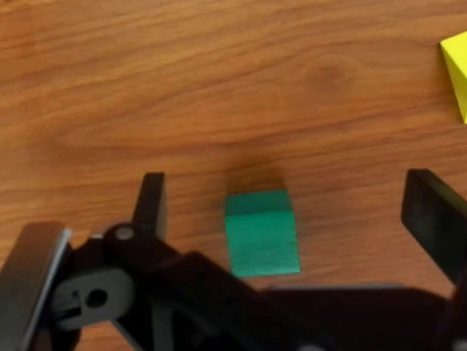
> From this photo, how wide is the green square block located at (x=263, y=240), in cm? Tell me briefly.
Side to side, the width of the green square block located at (x=263, y=240) is about 3.0cm.
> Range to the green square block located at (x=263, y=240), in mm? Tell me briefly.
In this image, the depth of the green square block located at (x=263, y=240) is roughly 191mm.
